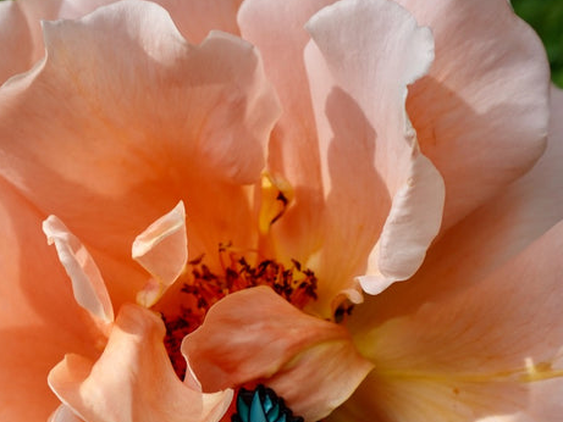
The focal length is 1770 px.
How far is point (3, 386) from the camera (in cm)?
23.0
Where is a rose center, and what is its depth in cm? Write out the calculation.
Location: (226, 284)
Edges: (164, 320), (299, 264)
Size in the image = √((299 - 164)² + (320 - 264)²) = 146 px
True size ≈ 2.0 cm
Distance = focal length × true size / size in the image = 1770 × 2.0 / 146 = 24.2 cm
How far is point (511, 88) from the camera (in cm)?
22.9
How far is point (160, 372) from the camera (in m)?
0.224
